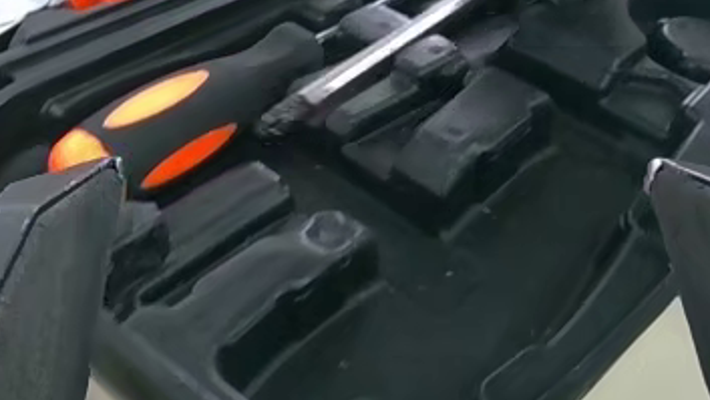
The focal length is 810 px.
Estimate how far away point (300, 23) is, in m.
0.24
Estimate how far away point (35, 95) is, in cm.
19.1
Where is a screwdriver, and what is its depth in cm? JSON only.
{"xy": [171, 123], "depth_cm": 19.4}
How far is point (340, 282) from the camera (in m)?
0.17
